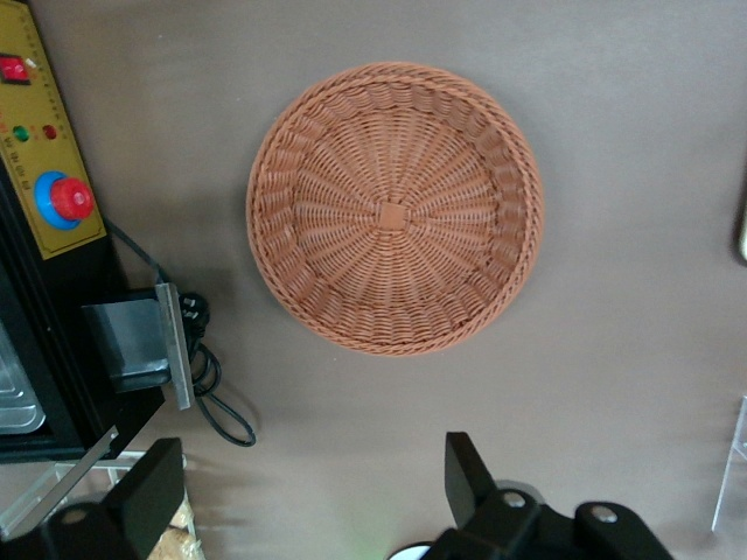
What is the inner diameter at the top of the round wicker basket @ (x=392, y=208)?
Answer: About 27.2 cm.
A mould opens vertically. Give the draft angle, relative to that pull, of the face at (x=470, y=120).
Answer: About 28 deg.
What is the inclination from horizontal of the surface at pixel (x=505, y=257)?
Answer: About 61 deg.
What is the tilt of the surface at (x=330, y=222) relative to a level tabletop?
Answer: About 1 deg.
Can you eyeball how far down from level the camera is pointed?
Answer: About 69 deg.
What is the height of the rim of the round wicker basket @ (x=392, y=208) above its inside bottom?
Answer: About 4.4 cm.
